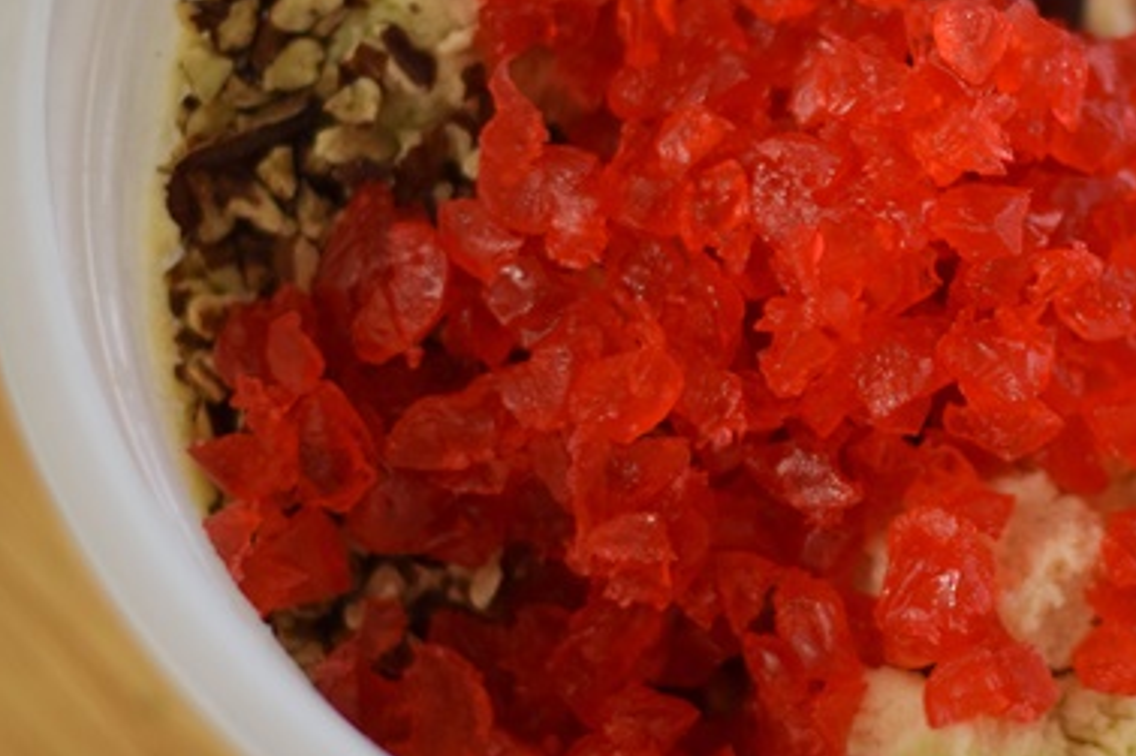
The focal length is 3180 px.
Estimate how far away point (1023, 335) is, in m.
0.37
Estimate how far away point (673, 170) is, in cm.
37.7
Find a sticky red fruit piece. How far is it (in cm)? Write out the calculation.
Pixel: (935, 588)
Opposite edges: (920, 667), (947, 510)
Size in pixels = sqrt((947 - 920)**2 + (667 - 510)**2) = 159 px
Physical size ~ 1.8 cm
Distance from the camera = focal length * physical size / size in pixels = 3180 * 1.8 / 159 = 36.0 cm
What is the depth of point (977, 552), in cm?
36.3
